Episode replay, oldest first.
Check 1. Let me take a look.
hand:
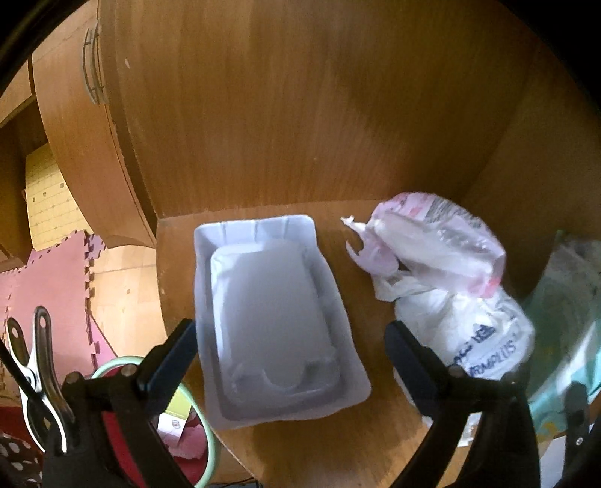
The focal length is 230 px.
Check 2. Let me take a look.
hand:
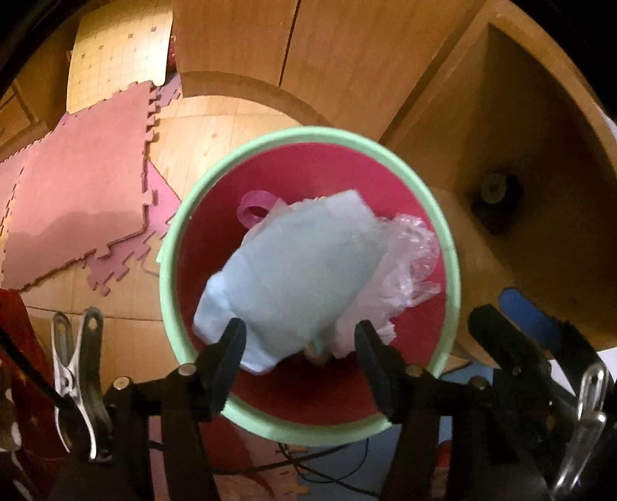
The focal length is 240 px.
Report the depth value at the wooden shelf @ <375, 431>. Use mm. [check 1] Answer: 101 millimetres.
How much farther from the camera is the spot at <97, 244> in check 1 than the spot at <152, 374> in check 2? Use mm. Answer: 339 millimetres.
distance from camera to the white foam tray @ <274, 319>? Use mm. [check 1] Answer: 106 millimetres.
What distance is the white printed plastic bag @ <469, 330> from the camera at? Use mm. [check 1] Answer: 100 millimetres.
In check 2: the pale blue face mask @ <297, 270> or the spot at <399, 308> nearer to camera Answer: The pale blue face mask @ <297, 270>.
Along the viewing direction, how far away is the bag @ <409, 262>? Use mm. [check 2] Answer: 197 millimetres.
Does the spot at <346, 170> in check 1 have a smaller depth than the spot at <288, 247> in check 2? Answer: No.
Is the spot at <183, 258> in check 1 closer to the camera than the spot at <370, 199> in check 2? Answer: Yes.
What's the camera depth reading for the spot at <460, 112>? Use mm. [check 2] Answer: 210 millimetres.
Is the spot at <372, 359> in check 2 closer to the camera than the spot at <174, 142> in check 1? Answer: Yes.
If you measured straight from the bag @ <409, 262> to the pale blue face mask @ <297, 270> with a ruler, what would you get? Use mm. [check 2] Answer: 128 millimetres.
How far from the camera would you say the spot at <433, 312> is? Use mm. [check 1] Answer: 121 millimetres.
